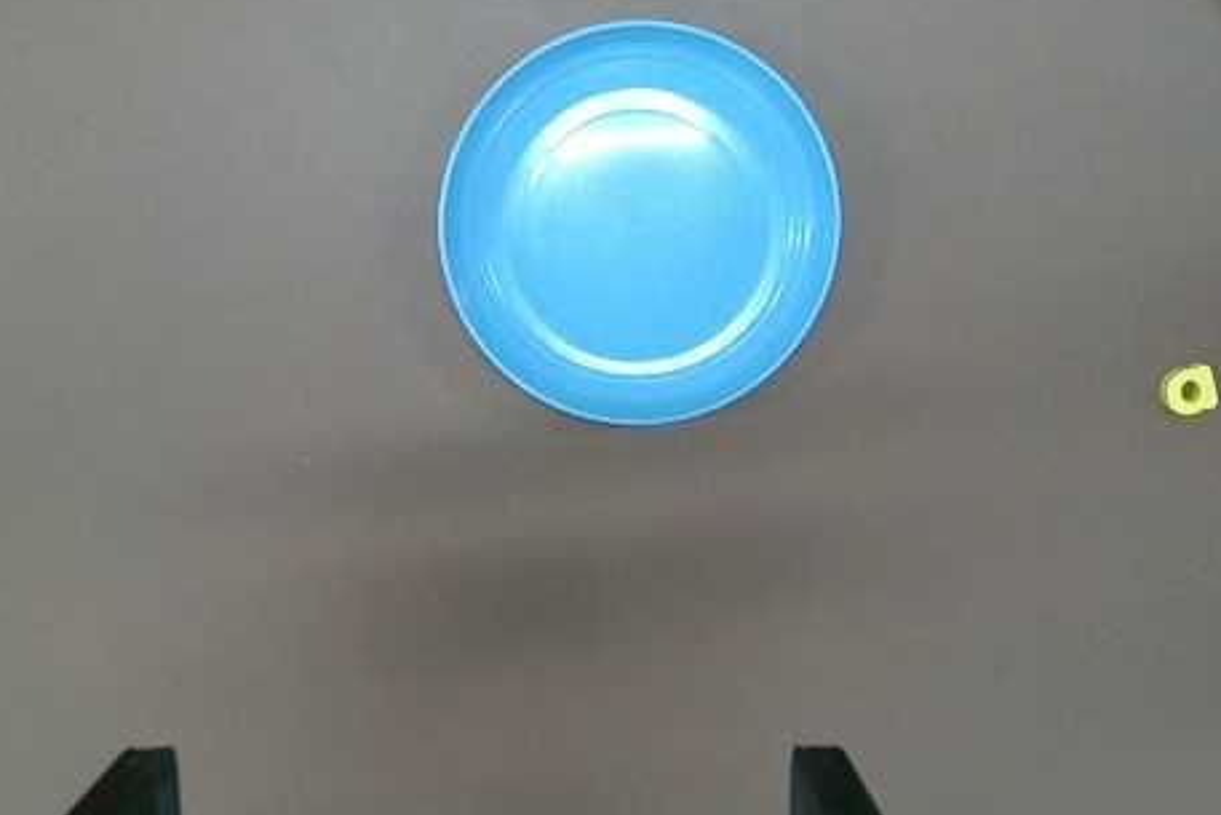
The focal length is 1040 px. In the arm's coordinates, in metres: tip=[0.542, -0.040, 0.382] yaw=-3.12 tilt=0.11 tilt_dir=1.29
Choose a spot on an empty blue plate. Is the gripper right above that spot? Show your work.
Empty blue plate: at (642, 223)
Where the gripper would land: (557, 359)
Error right in the image: about 0.045 m
Error up in the image: about 0.069 m
Image right, in the arm's axes = (cos(yaw), sin(yaw)) = (cos(-3.12), sin(-3.12)) = (-1.000, -0.022)
Image up, in the arm's axes = (-sin(yaw), cos(yaw)) = (0.022, -1.000)
Move = error right * image right + error up * image up = 0.045 * (-1.000, -0.022) + 0.069 * (0.022, -1.000) = (-0.043, -0.070) m
Target = tip + move = (0.542, -0.040) + (-0.043, -0.070) = (0.499, -0.110) m
Distance to move = sqrt((-0.043)^2 + (-0.070)^2) = 0.082 m
Lined up (within 0.02 m)? 0.082 >= 0.02, so no
